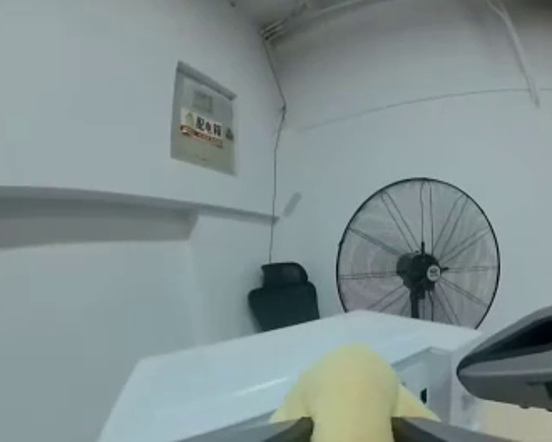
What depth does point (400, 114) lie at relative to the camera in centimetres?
159.5

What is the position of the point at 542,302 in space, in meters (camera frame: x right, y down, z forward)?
(1.571, 0.383, 0.916)

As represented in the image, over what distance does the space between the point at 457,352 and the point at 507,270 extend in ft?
4.774

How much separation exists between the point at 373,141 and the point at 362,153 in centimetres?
11.3

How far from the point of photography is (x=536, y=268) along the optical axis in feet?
3.219

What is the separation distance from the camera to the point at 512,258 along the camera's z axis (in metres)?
1.078

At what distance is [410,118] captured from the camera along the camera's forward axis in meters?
1.556

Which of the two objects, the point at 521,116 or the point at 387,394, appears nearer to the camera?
the point at 387,394

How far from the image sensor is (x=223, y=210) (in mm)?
1518

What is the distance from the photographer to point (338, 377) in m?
0.083

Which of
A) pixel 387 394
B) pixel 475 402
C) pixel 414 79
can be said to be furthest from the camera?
pixel 414 79

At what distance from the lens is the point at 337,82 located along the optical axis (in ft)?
6.168

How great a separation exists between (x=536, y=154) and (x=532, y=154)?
0.075ft

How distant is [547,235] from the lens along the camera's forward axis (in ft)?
3.176

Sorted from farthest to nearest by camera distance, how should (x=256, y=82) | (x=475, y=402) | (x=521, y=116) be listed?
(x=256, y=82) > (x=521, y=116) > (x=475, y=402)

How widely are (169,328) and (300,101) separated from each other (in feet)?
5.964

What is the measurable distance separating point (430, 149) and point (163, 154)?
149.5 centimetres

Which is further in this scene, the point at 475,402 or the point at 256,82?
the point at 256,82

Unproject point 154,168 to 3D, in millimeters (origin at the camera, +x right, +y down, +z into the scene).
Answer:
(-531, -243, 1160)

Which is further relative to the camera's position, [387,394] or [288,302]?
[288,302]

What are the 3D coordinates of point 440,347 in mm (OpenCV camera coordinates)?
(190, 142, 226)

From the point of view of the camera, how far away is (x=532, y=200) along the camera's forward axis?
105.4 centimetres

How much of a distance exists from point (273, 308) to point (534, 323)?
4.877 ft
